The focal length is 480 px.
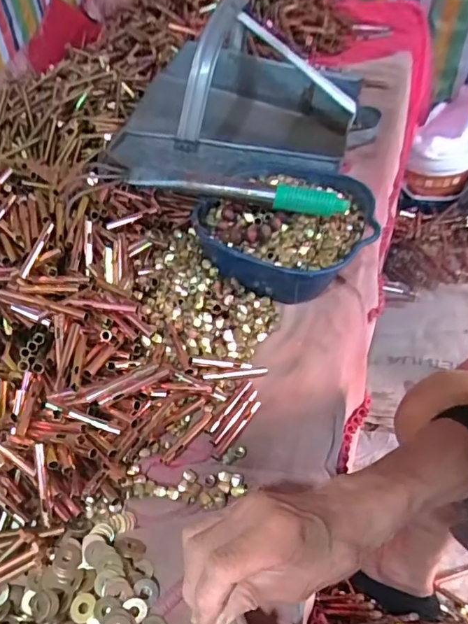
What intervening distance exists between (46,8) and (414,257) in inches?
49.00

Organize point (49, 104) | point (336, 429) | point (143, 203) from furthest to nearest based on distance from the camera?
point (49, 104) > point (143, 203) > point (336, 429)

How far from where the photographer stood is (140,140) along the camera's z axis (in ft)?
2.613

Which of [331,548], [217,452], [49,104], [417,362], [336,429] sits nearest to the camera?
[331,548]

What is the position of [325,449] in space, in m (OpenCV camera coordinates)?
(0.097, 0.155, 0.515)

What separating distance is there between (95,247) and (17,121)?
0.502m

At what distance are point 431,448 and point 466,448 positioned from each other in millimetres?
23

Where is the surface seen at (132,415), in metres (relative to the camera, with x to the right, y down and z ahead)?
(-0.109, 0.114, 0.487)

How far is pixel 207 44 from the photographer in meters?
0.758

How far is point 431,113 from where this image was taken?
178.2cm

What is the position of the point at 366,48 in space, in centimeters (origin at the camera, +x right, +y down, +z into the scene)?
(28.5, -57.3, 135.6)

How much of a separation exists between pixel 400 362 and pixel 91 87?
89.3 centimetres

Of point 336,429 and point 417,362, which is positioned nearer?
point 336,429

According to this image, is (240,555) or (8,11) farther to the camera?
(8,11)

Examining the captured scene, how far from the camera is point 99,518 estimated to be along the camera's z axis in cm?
43.3

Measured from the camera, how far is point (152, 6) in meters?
1.296

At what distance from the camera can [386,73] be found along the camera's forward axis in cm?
126.6

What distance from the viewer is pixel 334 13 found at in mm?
1479

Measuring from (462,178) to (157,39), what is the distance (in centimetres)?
94.8

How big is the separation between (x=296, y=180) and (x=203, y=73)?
19.4cm

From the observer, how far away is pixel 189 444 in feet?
1.649

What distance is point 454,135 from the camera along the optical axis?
160.6 centimetres

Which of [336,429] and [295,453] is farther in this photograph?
[336,429]
